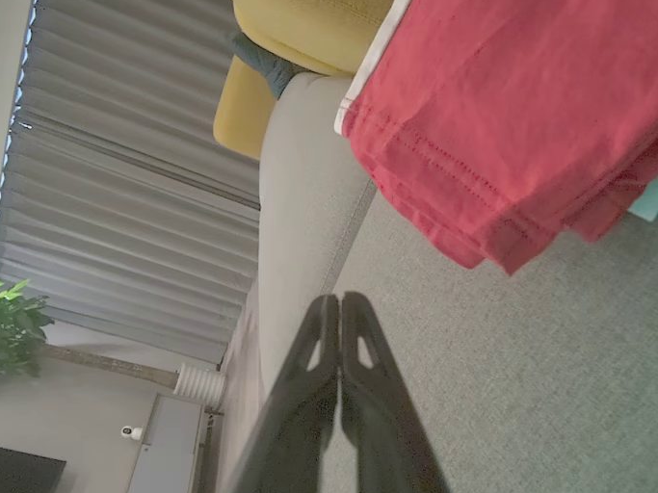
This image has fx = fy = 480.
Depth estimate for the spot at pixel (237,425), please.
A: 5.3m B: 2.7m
B
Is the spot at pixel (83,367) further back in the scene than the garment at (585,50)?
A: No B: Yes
B
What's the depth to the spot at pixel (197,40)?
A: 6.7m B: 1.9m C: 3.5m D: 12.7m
C
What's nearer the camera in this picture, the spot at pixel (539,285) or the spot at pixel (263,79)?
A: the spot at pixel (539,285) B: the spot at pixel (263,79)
A
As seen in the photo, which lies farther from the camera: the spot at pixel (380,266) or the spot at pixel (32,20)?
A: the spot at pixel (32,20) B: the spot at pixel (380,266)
A
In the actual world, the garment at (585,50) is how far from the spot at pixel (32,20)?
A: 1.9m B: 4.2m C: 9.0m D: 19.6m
B
